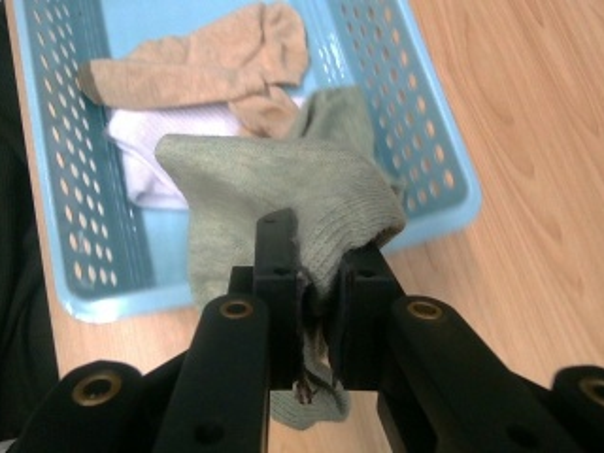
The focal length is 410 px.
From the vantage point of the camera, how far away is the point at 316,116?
0.798 ft

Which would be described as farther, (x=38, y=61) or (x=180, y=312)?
(x=180, y=312)

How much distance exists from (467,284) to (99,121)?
0.920 feet

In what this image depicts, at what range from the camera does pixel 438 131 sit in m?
0.227

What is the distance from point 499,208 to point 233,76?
8.24 inches

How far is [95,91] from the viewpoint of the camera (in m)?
0.259

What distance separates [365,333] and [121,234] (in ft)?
0.745

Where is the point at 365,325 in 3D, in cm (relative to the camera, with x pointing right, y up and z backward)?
(1.2, -1.9, -8.0)

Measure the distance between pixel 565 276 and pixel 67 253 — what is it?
1.046 feet

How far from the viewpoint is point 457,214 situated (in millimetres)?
211

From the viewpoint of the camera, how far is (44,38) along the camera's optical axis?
0.223m

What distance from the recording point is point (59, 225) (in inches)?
7.40

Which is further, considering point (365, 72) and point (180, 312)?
point (365, 72)

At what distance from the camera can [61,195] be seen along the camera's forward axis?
0.197m

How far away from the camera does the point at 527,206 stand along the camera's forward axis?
1.018ft

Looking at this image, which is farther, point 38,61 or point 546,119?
point 546,119

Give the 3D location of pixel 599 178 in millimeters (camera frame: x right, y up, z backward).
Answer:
(220, 36, -324)
